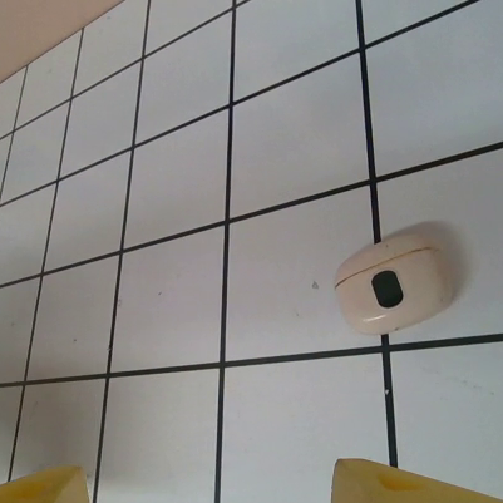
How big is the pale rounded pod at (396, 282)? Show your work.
Actual span ~ 5.3 cm
Endpoints: (339, 305), (445, 264)
Span in the image = sqrt((445 - 339)**2 + (305 - 264)**2) = 114 px
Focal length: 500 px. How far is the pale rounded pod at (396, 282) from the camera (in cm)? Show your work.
Distance from the camera = focal length * actual span / span in the image = 500 * 5.3 / 114 = 23.2 cm
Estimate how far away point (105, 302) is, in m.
0.391
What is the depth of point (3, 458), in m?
0.409
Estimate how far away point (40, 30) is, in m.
0.563
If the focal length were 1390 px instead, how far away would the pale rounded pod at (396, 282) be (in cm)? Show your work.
Distance from the camera = focal length * actual span / span in the image = 1390 * 5.3 / 114 = 64.6 cm
